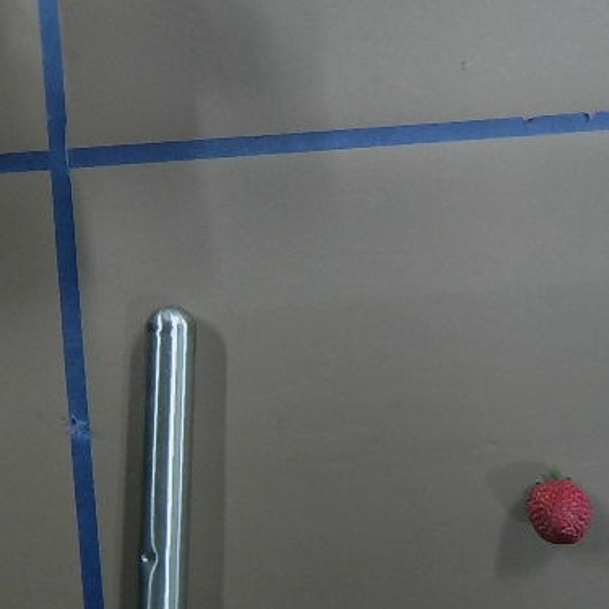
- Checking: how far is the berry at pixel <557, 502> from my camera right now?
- I'd estimate 35.7 cm.
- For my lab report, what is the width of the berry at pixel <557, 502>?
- It measures about 3.2 cm.
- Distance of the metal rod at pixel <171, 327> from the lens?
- Its depth is about 35.9 cm.
